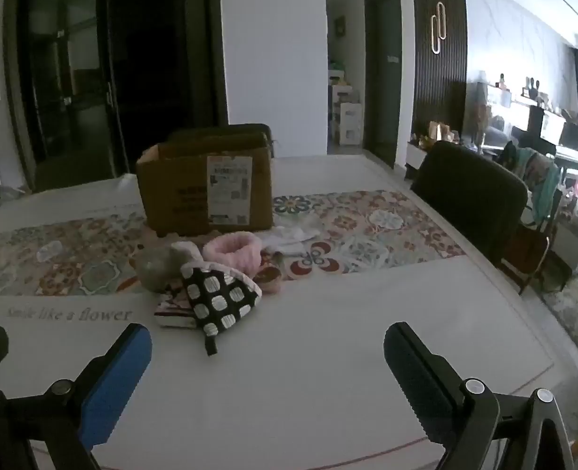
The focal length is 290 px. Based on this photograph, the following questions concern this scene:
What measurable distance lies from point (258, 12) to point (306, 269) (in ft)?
5.057

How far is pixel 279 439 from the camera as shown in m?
0.222

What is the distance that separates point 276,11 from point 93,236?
59.58 inches

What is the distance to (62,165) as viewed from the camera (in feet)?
2.671

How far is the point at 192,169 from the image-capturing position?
45.4cm

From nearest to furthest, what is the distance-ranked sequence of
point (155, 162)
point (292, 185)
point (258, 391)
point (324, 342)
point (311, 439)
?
point (311, 439) → point (258, 391) → point (324, 342) → point (155, 162) → point (292, 185)

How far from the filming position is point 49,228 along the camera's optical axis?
0.562 meters

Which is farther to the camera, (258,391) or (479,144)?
(479,144)

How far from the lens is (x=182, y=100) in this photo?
1595 mm

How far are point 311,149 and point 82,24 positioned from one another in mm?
1775

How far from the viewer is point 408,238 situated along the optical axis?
0.512 m

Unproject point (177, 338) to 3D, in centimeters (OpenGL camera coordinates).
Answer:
(-13.5, -12.7, -32.1)

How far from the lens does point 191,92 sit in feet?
5.175

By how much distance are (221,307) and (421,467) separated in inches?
11.15

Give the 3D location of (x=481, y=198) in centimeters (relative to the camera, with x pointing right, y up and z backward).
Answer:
(43.7, 8.3, -55.1)

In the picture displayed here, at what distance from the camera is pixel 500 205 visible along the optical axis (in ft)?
1.649

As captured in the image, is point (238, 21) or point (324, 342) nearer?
point (324, 342)

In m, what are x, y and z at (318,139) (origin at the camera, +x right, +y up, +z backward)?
(0.187, 0.590, -1.738)

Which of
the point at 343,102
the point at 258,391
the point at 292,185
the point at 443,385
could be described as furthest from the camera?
the point at 343,102

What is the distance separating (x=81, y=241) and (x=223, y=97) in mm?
1271

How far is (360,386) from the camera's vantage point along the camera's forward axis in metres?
0.272

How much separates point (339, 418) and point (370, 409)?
34mm

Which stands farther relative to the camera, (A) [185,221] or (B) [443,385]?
(A) [185,221]
